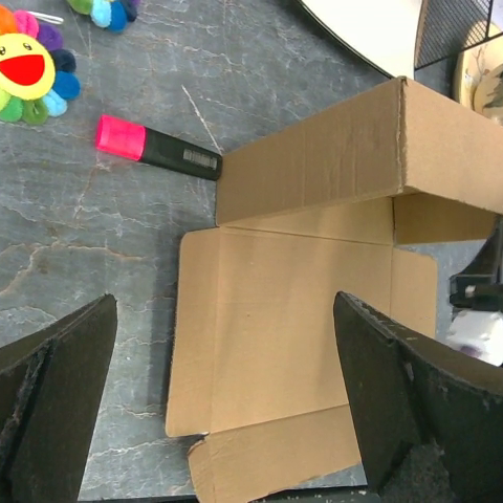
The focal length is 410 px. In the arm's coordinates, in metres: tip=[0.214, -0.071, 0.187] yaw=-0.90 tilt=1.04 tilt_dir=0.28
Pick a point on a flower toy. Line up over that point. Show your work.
Flower toy: at (110, 18)
Where the gripper would land: (90, 287)
Gap right in the picture ≈ 0.003 m
Gap up in the picture ≈ 0.193 m
Picture right, in the arm's axes = (cos(yaw), sin(yaw)) = (cos(-0.90), sin(-0.90)) = (0.622, -0.783)
Picture up, in the arm's axes = (-sin(yaw), cos(yaw)) = (0.783, 0.622)
Move = gap right × picture right + gap up × picture up = 0.003 × (0.622, -0.783) + 0.193 × (0.783, 0.622) = (0.153, 0.118) m
New position = tip + move = (0.214, -0.071) + (0.153, 0.118) = (0.367, 0.047) m
Length of the move = √(0.153² + 0.118²) = 0.193 m
Lined up already (within 0.02 m)? 0.193 ≥ 0.02, so no
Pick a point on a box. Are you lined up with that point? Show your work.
Box: at (394, 167)
Where the gripper would land: (90, 287)
Gap right in the picture ≈ 0.108 m
Gap up in the picture ≈ 0.066 m
Picture right, in the arm's axes = (cos(yaw), sin(yaw)) = (cos(-0.90), sin(-0.90)) = (0.622, -0.783)
Picture up, in the arm's axes = (-sin(yaw), cos(yaw)) = (0.783, 0.622)
Move = gap right × picture right + gap up × picture up = 0.108 × (0.622, -0.783) + 0.066 × (0.783, 0.622) = (0.119, -0.044) m
New position = tip + move = (0.214, -0.071) + (0.119, -0.044) = (0.333, -0.115) m
Length of the move = √(0.119² + (-0.044)²) = 0.127 m
Lined up (within 0.02 m)? 0.127 ≥ 0.02, so no
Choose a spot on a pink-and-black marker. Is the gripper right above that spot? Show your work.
Pink-and-black marker: at (124, 138)
Where the gripper would land: (90, 287)
Gap right in the picture ≈ 0.016 m
Gap up in the picture ≈ 0.109 m
Picture right, in the arm's axes = (cos(yaw), sin(yaw)) = (cos(-0.90), sin(-0.90)) = (0.622, -0.783)
Picture up, in the arm's axes = (-sin(yaw), cos(yaw)) = (0.783, 0.622)
Move = gap right × picture right + gap up × picture up = 0.016 × (0.622, -0.783) + 0.109 × (0.783, 0.622) = (0.095, 0.055) m
New position = tip + move = (0.214, -0.071) + (0.095, 0.055) = (0.309, -0.016) m
Length of the move = √(0.095² + 0.055²) = 0.110 m
Lined up (within 0.02 m)? 0.110 ≥ 0.02, so no
